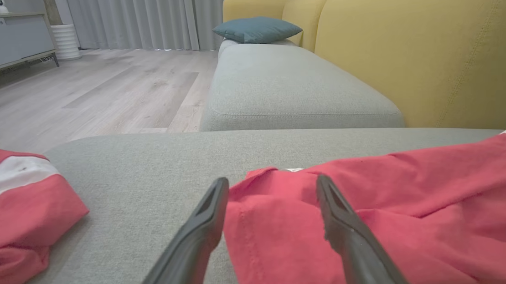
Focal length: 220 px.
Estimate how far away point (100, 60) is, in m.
2.48
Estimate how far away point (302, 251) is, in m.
0.15
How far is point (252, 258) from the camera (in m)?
0.15
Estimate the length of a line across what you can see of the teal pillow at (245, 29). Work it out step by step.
Physical size ≈ 65.6 cm
Edge pixels: (213, 29), (302, 29)
Size in the image = 302 - 213 = 89 px
